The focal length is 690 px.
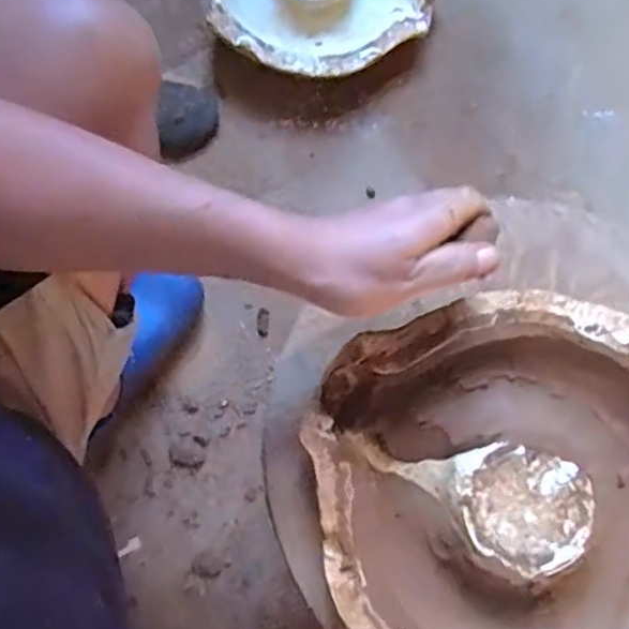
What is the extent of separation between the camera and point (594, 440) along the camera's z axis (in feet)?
1.684

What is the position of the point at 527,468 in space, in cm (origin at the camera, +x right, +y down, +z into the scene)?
(14.4, 10.4, 49.4)

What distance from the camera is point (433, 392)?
20.48 inches

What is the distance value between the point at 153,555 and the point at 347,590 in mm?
384

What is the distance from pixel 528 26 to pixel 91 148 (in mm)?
774

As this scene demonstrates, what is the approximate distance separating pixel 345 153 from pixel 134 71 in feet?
1.601

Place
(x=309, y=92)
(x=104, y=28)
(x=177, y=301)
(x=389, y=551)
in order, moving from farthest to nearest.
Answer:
(x=309, y=92) > (x=177, y=301) > (x=389, y=551) > (x=104, y=28)

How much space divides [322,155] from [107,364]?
1.514 feet

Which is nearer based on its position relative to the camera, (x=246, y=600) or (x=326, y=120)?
(x=246, y=600)

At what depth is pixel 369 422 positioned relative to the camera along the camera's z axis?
500mm

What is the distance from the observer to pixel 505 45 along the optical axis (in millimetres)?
933

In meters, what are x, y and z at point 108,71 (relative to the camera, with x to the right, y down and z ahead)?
(-0.130, -0.153, 0.414)

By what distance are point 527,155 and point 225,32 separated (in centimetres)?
41.5

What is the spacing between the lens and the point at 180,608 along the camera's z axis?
2.601 feet

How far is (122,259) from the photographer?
1.316 feet

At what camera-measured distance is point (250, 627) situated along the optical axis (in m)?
0.796

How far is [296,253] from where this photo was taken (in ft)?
1.300

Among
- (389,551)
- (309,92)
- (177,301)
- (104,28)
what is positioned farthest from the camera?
(309,92)

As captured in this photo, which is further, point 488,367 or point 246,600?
point 246,600

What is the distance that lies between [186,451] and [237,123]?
1.353 ft

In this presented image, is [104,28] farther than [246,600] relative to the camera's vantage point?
No

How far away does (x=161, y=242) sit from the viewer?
15.31 inches

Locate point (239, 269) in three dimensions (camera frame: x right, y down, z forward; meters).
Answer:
(-0.046, -0.027, 0.404)
